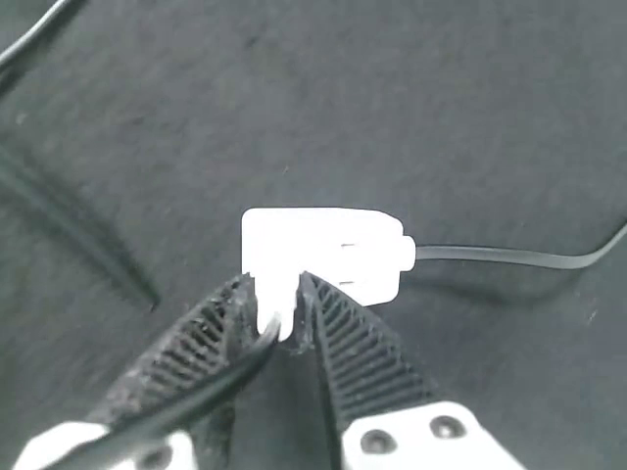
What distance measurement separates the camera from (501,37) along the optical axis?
7.16 inches

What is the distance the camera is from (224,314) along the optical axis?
4.30 inches

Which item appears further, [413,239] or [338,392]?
[413,239]

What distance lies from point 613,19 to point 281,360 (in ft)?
0.682

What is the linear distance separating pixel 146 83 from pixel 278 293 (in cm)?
8.0

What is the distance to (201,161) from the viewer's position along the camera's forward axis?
148 mm

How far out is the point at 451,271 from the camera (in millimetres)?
172

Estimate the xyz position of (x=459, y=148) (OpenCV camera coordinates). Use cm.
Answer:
(6.0, -3.2, 17.5)

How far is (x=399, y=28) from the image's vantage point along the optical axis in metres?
0.169

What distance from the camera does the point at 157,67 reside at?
14.5cm

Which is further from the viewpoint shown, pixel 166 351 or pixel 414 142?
pixel 414 142

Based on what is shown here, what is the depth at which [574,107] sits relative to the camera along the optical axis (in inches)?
7.53

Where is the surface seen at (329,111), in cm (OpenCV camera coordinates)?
(0.8, -4.3, 16.1)

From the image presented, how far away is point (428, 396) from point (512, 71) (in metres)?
0.150

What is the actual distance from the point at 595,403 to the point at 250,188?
17.0cm

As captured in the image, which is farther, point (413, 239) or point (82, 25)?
point (413, 239)

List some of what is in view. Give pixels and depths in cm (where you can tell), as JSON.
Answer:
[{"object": "small white plug", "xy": [276, 306], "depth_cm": 12.7}, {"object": "white outlet block", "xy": [323, 252]}]

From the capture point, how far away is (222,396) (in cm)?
8.6
